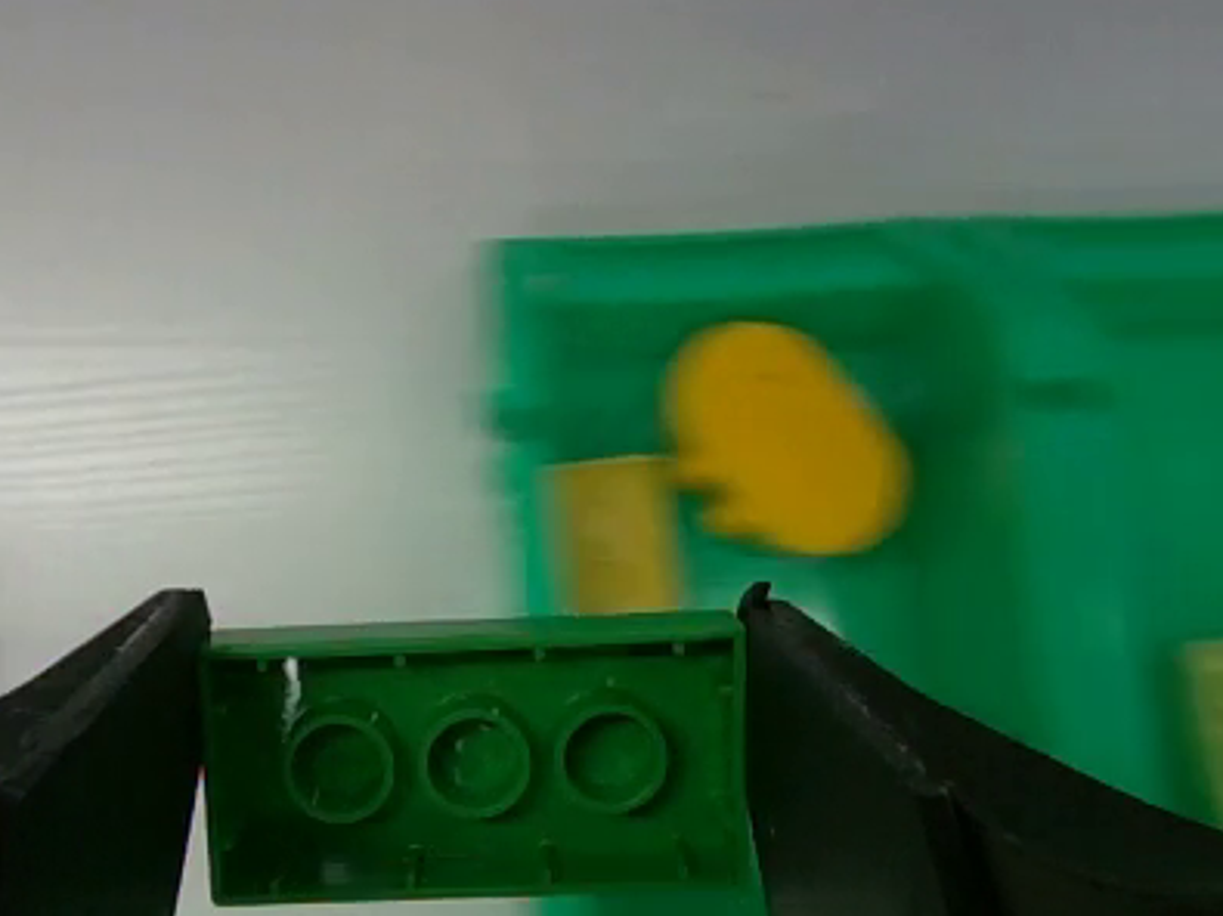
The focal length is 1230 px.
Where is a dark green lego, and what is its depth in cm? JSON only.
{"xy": [537, 753], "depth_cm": 13.6}
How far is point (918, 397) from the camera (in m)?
0.309
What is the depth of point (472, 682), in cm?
13.6
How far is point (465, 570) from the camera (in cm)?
33.0
